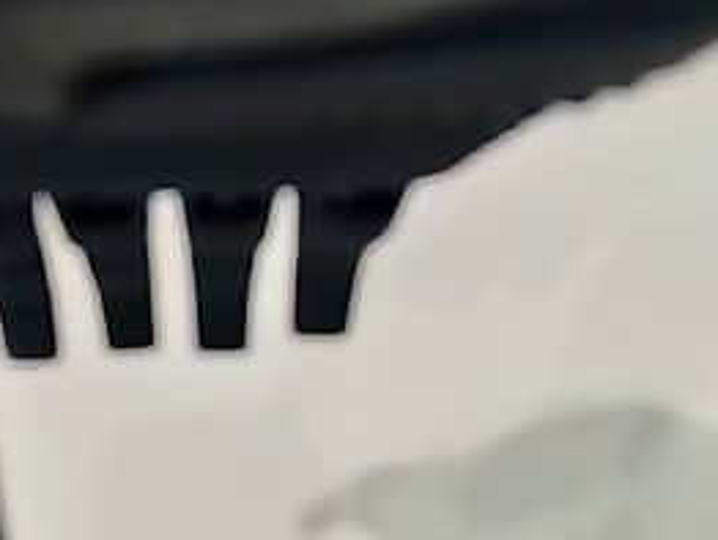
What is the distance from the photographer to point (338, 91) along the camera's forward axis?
0.065 m

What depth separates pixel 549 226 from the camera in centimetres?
29.6

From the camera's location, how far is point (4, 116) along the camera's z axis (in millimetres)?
63

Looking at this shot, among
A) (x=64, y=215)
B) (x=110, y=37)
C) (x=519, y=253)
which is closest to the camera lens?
(x=110, y=37)

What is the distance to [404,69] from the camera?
64 millimetres

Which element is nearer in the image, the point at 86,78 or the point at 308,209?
the point at 86,78

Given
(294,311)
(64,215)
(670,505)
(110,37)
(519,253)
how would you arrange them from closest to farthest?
1. (110,37)
2. (64,215)
3. (294,311)
4. (670,505)
5. (519,253)

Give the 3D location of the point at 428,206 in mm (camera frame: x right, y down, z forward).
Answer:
(25, -23, 327)

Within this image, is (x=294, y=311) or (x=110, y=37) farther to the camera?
(x=294, y=311)

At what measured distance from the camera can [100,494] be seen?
350mm

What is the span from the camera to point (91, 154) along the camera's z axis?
0.070 metres

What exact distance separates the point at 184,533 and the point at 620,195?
197mm

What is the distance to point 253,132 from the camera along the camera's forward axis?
0.227 feet

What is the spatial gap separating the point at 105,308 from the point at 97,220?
0.095ft

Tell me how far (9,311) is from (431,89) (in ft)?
0.286

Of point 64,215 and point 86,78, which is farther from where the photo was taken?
point 64,215

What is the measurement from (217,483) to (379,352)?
0.273 ft

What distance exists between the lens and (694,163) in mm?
284

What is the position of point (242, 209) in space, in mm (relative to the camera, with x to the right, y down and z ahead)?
(-16, -8, 110)

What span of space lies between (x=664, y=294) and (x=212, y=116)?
0.225 m

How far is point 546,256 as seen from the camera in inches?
11.45

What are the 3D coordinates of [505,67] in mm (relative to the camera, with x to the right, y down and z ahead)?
(10, -15, 65)

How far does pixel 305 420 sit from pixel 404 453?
0.148ft
